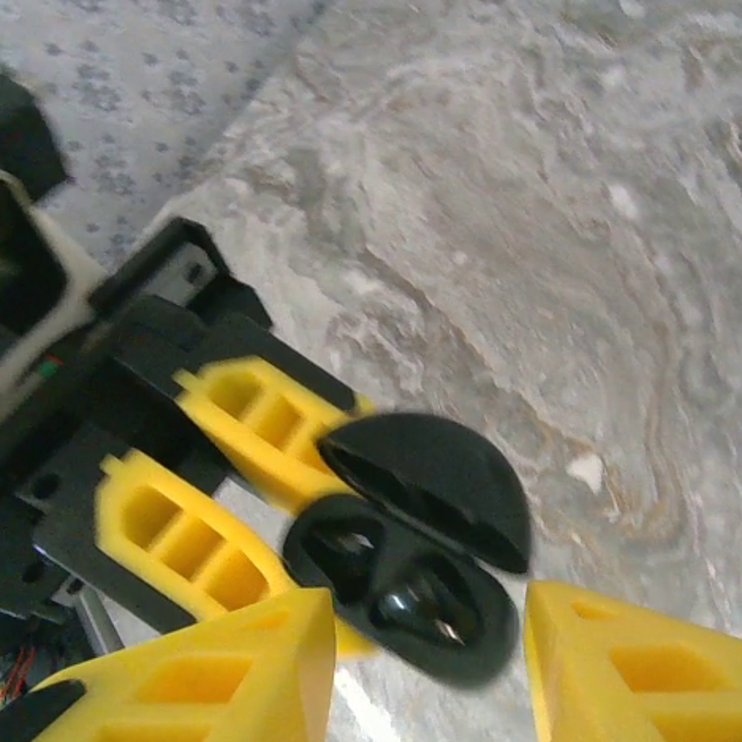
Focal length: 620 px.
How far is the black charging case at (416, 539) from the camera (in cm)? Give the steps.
Real size: about 4.0 cm
Edges: (382, 644), (455, 423)
Apparent size = sqrt((455 - 382)^2 + (644 - 423)^2) = 233 px
Depth = focal length * real size / apparent size = 620 * 4.0 / 233 = 10.6 cm
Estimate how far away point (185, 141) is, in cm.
68.1
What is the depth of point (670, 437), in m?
0.327
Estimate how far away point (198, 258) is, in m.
0.165
